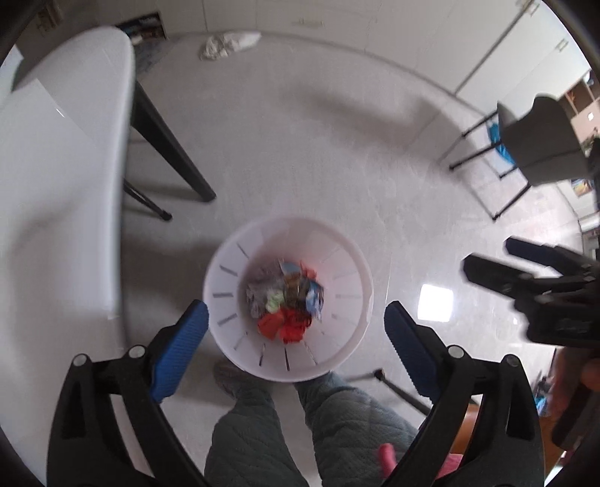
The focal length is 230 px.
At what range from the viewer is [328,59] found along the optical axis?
3.729 feet

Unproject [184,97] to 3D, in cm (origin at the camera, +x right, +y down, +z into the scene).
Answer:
(-61.2, -80.9, 97.8)

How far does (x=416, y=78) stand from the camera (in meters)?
1.223

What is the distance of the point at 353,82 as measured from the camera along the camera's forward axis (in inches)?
43.64

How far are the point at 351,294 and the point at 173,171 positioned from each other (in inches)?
36.11

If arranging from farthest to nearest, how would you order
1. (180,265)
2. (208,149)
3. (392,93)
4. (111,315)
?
1. (392,93)
2. (208,149)
3. (180,265)
4. (111,315)

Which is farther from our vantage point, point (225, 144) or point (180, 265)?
point (225, 144)

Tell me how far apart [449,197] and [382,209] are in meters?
0.464

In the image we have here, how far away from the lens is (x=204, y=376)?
74.4 centimetres

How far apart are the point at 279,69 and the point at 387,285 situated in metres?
1.294

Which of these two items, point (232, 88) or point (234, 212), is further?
point (232, 88)

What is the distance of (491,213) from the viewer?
1.066 m

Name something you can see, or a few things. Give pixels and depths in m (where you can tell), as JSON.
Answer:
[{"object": "chair", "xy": [540, 142]}, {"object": "white slotted trash bin", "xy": [224, 269], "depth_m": 0.368}, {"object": "white bag", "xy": [228, 43]}, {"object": "white table", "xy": [56, 169]}]

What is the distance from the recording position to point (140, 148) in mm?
899

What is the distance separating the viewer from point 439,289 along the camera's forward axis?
92.1 centimetres

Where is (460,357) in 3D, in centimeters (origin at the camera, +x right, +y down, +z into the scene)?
(5.9, 4.0, 5.9)

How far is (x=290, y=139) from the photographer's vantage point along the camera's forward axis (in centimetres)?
97.5

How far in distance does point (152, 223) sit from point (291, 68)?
1.145 m
